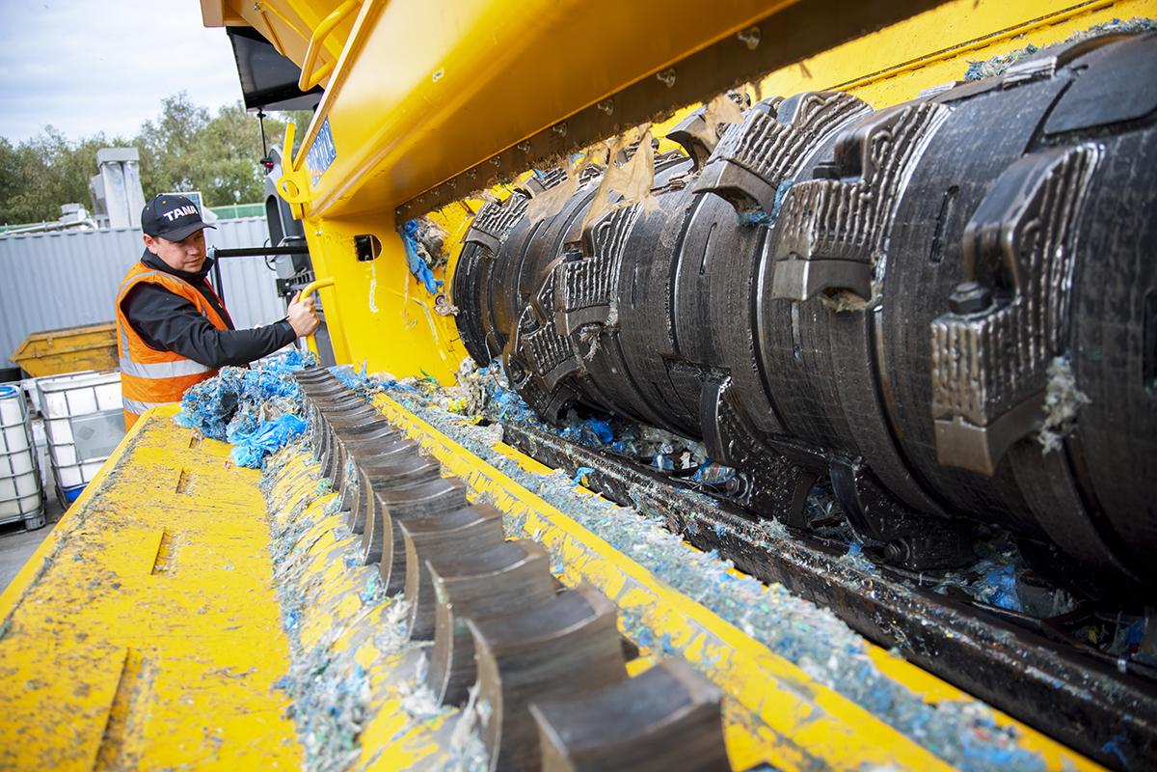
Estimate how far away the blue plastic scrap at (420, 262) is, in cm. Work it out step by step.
Edge pixels: (406, 222), (433, 295)
True size ~ 32.1 cm
Size in the image = sqrt((433 - 406)**2 + (295 - 222)**2) = 78 px
Focal length ~ 770 px
Distance = focal length * true size / size in the image = 770 * 32.1 / 78 = 316.9 cm
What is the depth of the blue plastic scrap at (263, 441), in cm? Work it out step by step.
Edge pixels: (234, 464), (300, 416)
True size ~ 24.7 cm
Size in the image = sqrt((300 - 234)**2 + (464 - 416)**2) = 82 px
Distance = focal length * true size / size in the image = 770 * 24.7 / 82 = 231.9 cm
